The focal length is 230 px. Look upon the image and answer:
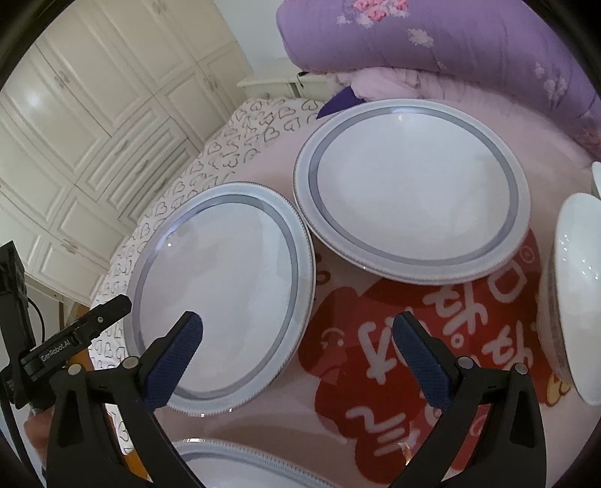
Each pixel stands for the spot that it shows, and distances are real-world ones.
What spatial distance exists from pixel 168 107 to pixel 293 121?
95.1cm

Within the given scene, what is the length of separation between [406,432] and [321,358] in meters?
0.08

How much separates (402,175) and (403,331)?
0.14 m

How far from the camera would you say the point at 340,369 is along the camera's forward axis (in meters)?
0.13

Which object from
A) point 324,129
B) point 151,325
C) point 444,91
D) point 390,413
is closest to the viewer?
point 390,413

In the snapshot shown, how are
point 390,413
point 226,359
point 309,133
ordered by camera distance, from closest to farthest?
point 390,413
point 226,359
point 309,133

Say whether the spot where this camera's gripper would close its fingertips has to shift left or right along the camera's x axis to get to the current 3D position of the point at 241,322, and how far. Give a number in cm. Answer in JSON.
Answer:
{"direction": "left", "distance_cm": 4.2}

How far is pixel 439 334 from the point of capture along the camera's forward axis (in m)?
0.12

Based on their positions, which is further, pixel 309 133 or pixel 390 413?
pixel 309 133

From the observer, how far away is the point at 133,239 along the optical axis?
1.09 m

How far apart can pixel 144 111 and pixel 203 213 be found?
152.3cm

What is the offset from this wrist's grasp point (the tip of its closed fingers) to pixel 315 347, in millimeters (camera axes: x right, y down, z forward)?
(12, 29, 14)

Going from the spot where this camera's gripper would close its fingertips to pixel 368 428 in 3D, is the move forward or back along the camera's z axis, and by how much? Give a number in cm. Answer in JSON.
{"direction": "back", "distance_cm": 2.4}

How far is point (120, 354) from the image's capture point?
2.395 ft

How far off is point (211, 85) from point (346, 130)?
1.65 metres

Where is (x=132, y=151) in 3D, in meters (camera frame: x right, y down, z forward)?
(-1.092, -0.646, 1.158)

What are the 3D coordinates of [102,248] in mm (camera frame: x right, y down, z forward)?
(-1422, 6, 1261)

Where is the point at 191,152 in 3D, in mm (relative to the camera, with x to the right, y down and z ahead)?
(-769, -697, 1473)

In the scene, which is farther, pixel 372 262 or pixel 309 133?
pixel 309 133

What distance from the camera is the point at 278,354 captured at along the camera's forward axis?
0.399 feet

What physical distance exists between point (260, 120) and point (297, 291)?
120.5cm

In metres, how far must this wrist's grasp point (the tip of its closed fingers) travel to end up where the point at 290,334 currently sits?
0.01

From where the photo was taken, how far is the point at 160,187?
1.43 metres

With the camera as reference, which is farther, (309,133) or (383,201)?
(309,133)

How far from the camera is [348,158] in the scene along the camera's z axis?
0.656 ft

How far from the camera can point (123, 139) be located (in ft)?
3.51

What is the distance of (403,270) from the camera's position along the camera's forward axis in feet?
0.39
